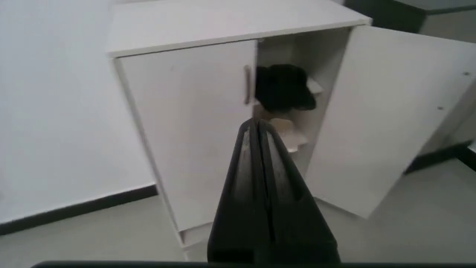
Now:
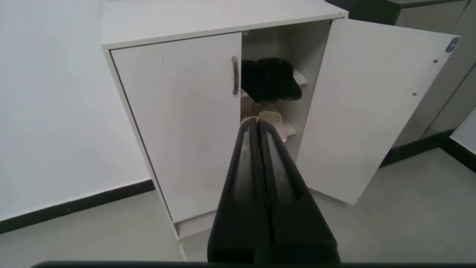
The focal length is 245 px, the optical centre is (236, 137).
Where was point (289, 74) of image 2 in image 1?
[303, 82]
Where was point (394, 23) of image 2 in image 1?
[419, 30]
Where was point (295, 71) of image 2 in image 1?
[309, 78]
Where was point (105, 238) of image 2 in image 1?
[108, 243]
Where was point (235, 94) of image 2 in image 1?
[247, 104]
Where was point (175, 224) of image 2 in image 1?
[180, 232]
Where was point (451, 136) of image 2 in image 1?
[469, 147]
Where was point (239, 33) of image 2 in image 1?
[253, 40]
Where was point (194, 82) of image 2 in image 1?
[204, 90]
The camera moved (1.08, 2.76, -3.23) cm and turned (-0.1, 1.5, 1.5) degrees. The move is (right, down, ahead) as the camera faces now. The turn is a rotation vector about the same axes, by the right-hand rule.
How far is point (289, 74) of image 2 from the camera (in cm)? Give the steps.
Same point in image 1: (303, 82)
Lens distortion: small
With the camera's turn undone = (303, 82) rotated by (0.1, -1.5, -1.5) degrees = (295, 80)
Parallax in x = 295 − 289 = 6 px, too small to triangulate
Depth ≈ 79.2 cm
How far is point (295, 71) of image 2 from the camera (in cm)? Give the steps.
Same point in image 1: (309, 78)
Lens distortion: small
With the camera's turn undone = (309, 78) rotated by (0.1, -1.5, -1.5) degrees = (301, 76)
Parallax in x = 301 − 295 = 6 px, too small to triangulate
Depth ≈ 85.4 cm
